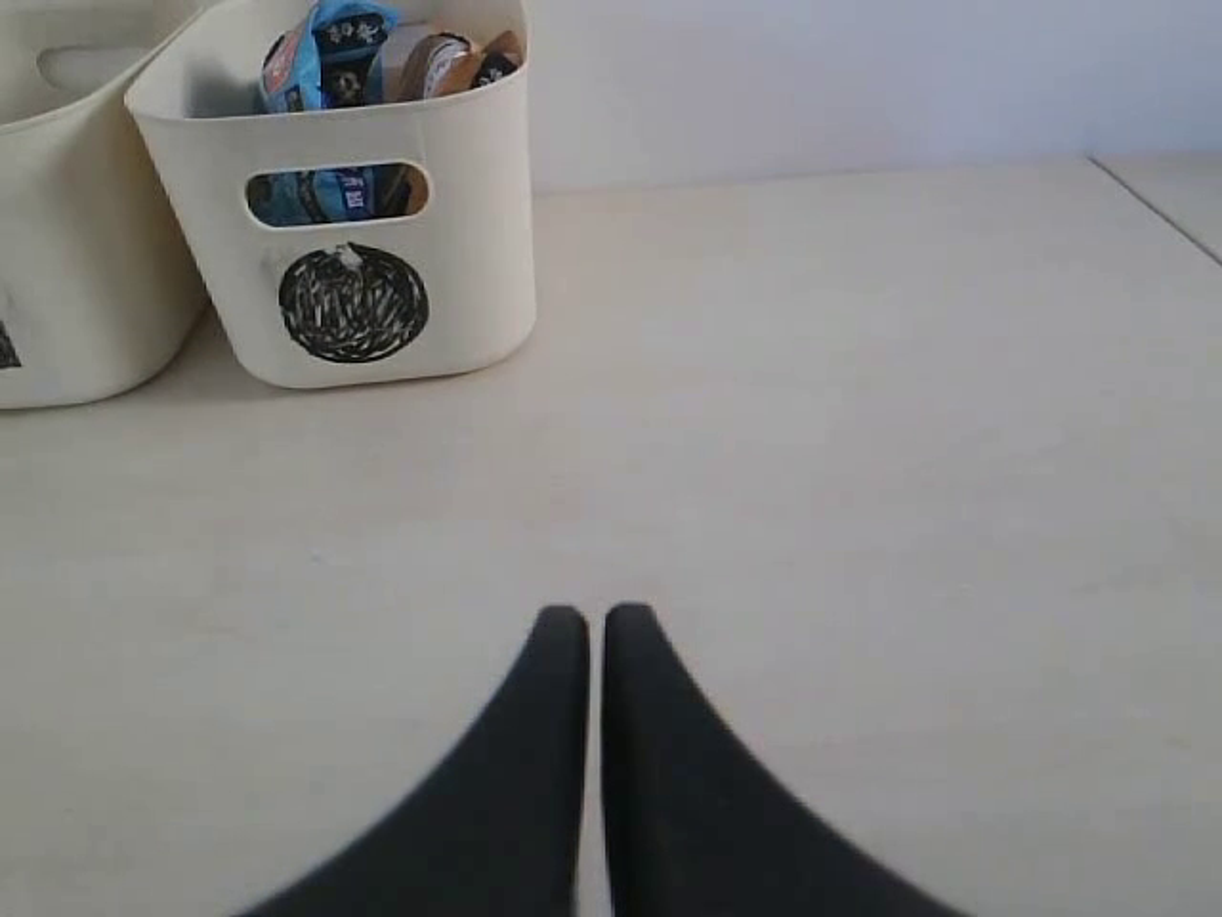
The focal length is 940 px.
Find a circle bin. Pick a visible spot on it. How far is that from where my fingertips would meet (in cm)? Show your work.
Where the fingertips would meet: at (602, 668), depth ≈ 12.0 cm
Circle bin: at (489, 230), depth ≈ 44.2 cm
Forward = object depth - fingertip depth = 44.2 - 12.0 = 32.2 cm
Right of the fingertips ≈ -5.4 cm
Down from the fingertips ≈ -12.0 cm
Distance = sqrt(forward^2 + right^2 + down^2) = sqrt(32.2^2 + (-5.4)^2 + (-12.0)^2) = 34.8 cm
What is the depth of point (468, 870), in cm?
6.4
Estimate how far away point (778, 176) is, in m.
0.675
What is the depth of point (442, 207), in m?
0.421
